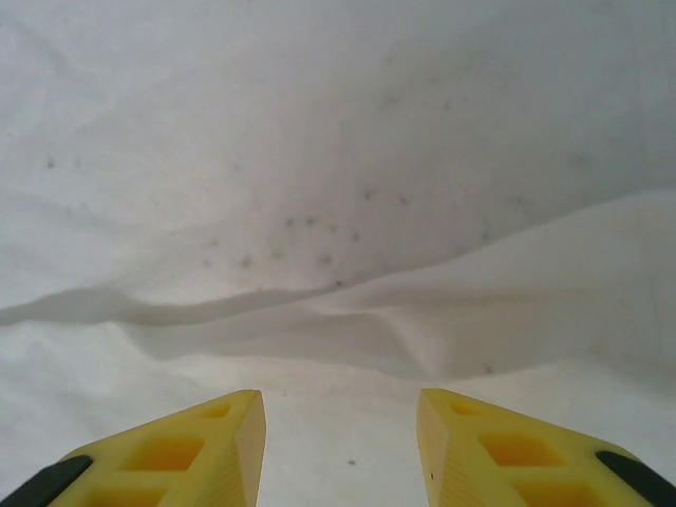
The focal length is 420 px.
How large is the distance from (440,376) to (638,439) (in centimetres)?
5.0

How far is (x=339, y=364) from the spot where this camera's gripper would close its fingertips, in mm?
35

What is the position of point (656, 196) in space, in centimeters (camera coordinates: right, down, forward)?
(7.6, -1.4, 9.6)

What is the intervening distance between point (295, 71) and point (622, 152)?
3.47 inches

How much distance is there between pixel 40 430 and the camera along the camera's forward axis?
0.176 metres

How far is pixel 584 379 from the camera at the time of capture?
106 mm

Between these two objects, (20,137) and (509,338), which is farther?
(20,137)

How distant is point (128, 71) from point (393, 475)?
0.158 metres

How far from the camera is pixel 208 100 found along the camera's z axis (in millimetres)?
131

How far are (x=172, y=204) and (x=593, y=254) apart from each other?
0.413ft

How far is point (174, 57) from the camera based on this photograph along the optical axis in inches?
5.24

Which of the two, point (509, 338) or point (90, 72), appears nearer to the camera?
point (509, 338)

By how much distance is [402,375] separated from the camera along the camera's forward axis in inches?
4.78

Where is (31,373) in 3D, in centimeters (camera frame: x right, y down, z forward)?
(-12.8, 5.0, 17.4)

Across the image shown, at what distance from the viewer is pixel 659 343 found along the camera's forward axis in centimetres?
10.0

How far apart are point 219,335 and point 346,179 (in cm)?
6.8

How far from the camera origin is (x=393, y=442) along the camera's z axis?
0.125 meters

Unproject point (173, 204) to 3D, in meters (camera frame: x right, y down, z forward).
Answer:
(-0.054, -0.017, 0.140)

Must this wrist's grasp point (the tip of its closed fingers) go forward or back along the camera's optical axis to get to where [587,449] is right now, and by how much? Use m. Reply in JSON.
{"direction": "back", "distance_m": 0.030}

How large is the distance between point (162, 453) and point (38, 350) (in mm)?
136

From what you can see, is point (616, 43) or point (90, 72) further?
point (90, 72)

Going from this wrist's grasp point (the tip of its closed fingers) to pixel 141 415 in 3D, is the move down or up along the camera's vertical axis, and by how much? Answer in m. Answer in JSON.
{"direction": "down", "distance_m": 0.026}

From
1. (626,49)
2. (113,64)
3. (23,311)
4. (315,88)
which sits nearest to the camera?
(626,49)

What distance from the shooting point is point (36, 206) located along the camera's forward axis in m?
0.161

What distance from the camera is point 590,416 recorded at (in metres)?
0.106

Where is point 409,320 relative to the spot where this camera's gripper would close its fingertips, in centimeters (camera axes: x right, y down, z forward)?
(2.0, -1.6, 2.6)

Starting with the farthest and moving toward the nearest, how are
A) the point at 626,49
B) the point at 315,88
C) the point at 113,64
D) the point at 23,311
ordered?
the point at 23,311 > the point at 113,64 > the point at 315,88 > the point at 626,49
